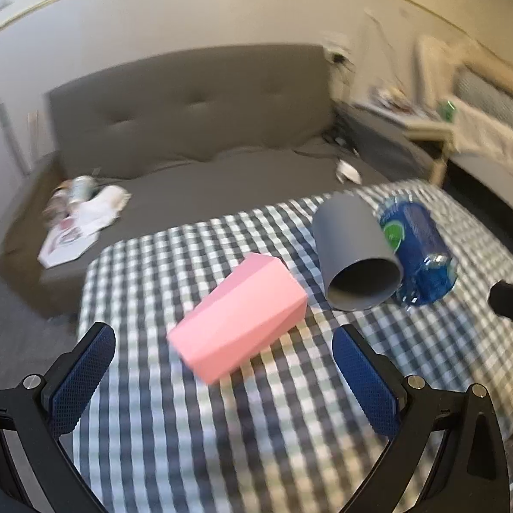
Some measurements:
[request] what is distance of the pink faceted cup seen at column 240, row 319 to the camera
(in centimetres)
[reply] 17.3 centimetres.
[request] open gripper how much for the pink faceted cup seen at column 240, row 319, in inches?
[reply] 2.3 inches.
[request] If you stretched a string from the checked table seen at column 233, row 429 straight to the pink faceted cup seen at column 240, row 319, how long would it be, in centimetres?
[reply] 8.3 centimetres.
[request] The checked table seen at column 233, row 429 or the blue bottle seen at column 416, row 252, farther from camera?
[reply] The blue bottle.
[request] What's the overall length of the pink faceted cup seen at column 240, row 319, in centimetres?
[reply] 9.6 centimetres.
